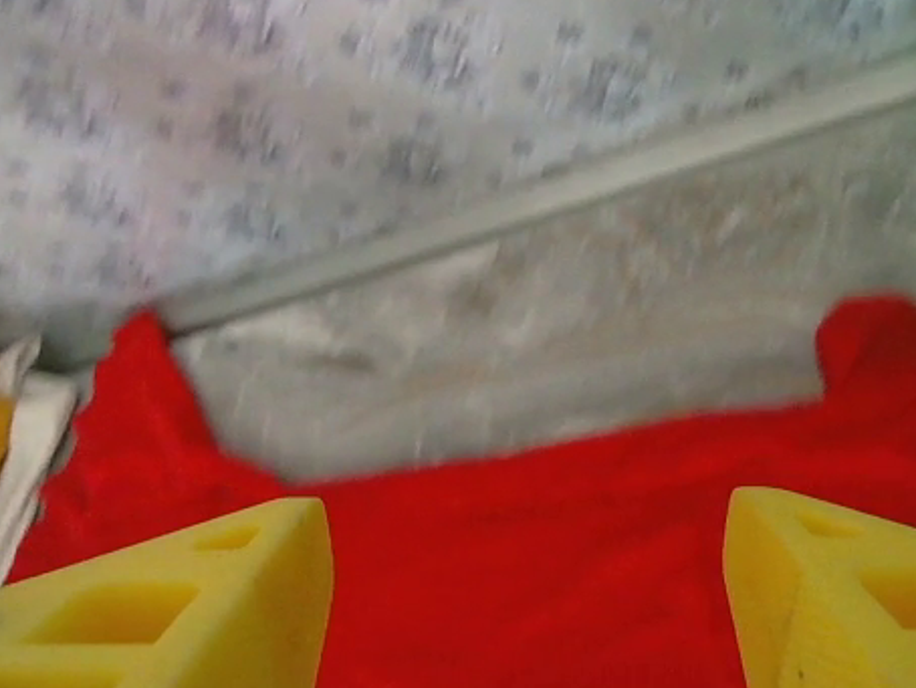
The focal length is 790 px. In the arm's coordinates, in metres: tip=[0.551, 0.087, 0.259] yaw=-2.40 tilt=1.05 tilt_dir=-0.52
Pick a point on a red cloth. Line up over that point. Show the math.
Red cloth: pixel (545, 580)
Going straight down, the gripper lands at: (847, 631)
Error right in the image ≈ -0.114 m
Error up in the image ≈ 0.025 m
Image right, in the arm's axes = (cos(yaw), sin(yaw)) = (cos(-2.40), sin(-2.40)) = (-0.737, -0.675)
Image up, in the arm's axes = (-sin(yaw), cos(yaw)) = (0.675, -0.737)
Move = error right × image right + error up × image up = -0.114 × (-0.737, -0.675) + 0.025 × (0.675, -0.737) = (0.101, 0.059) m
New position = tip + move = (0.551, 0.087) + (0.101, 0.059) = (0.652, 0.146) m
Distance to move = √(0.101² + 0.059²) = 0.117 m
Already lined up (within 0.02 m)? 0.117 ≥ 0.02, so no
